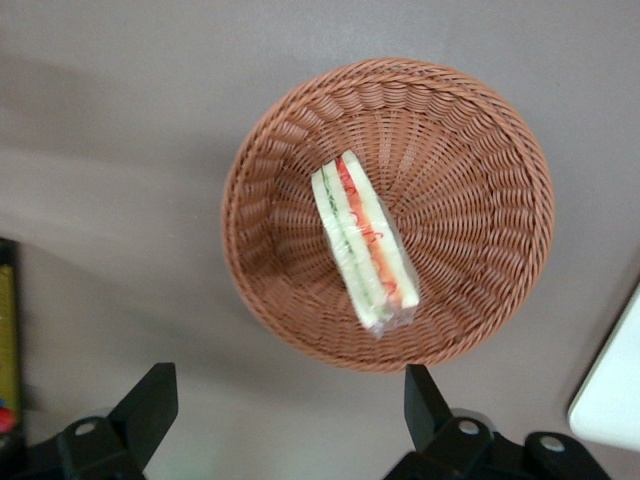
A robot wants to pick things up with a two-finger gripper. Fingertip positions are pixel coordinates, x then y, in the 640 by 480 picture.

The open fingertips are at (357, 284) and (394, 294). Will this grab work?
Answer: No

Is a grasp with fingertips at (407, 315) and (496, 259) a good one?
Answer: No

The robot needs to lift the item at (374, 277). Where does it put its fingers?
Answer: [[323, 265], [405, 221]]

